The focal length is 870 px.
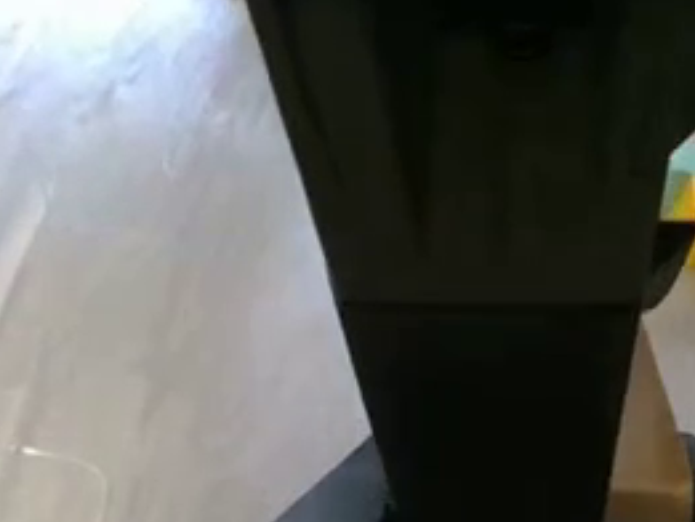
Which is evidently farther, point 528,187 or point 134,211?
point 134,211

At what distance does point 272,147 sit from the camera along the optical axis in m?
0.389

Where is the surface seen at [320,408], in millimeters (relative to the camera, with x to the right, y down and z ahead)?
(-8, 51, 293)

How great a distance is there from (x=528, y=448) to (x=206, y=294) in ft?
0.825

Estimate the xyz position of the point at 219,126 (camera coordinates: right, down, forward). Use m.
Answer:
(-0.055, -0.058, 0.389)

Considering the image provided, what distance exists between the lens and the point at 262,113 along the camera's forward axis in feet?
1.327

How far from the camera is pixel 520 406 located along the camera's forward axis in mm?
70

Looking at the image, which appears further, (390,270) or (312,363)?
(312,363)

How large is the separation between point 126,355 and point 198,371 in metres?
0.023

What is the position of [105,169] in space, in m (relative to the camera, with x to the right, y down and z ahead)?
(-0.093, -0.035, 0.347)

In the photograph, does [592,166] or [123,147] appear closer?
[592,166]

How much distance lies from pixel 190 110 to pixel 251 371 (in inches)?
5.67

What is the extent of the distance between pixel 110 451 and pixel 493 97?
229 mm

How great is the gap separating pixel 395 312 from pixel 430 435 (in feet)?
0.043

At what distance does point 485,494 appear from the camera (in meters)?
0.076

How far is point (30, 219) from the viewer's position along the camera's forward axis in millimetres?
317

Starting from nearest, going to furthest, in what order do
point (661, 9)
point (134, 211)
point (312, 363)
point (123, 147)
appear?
point (661, 9), point (312, 363), point (134, 211), point (123, 147)

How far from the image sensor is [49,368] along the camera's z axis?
0.897 ft

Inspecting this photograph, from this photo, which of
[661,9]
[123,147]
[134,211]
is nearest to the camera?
[661,9]

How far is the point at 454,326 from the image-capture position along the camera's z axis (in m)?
0.067

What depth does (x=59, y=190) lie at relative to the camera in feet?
1.088

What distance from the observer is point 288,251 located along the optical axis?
34.3cm

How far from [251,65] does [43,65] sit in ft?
0.315
